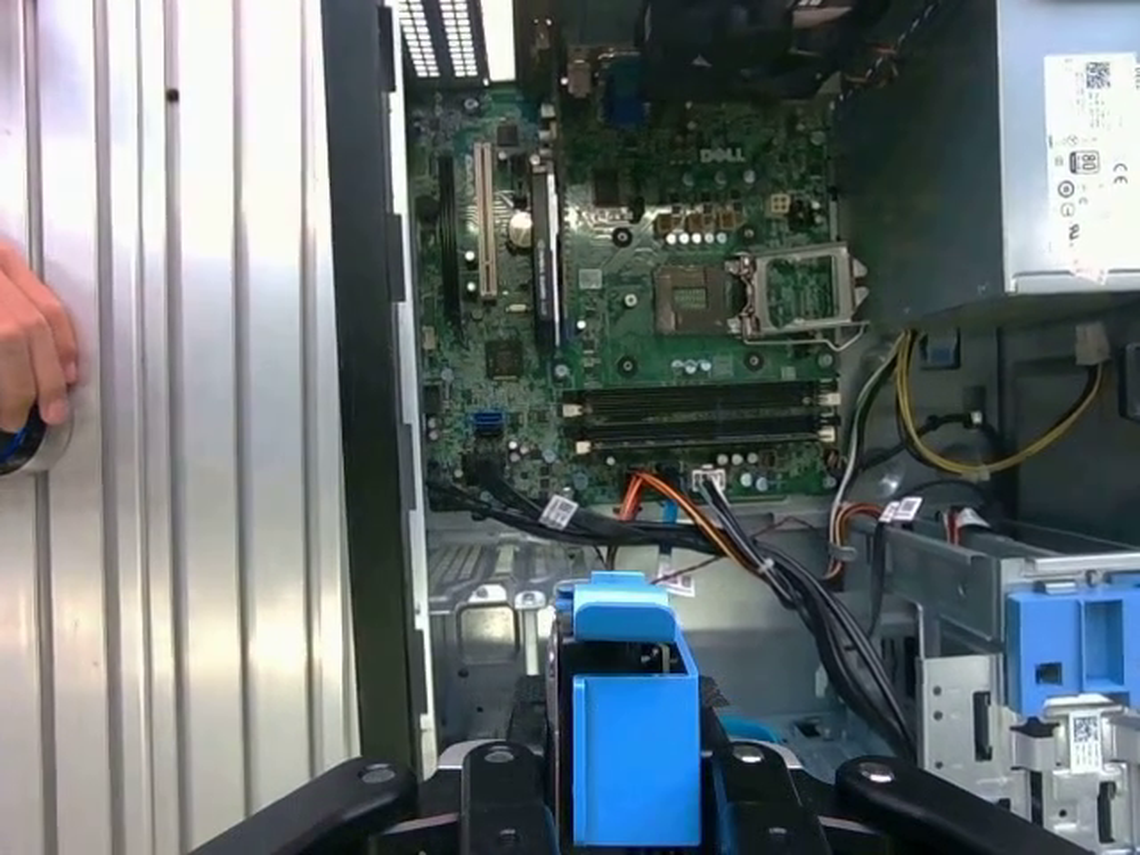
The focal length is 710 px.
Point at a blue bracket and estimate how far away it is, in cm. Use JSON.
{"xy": [635, 720], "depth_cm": 11.4}
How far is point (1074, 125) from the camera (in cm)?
28.1
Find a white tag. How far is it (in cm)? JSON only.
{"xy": [560, 508], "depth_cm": 34.4}
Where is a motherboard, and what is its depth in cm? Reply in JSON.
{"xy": [635, 271], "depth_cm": 41.9}
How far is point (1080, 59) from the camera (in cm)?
28.1
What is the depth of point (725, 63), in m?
0.338
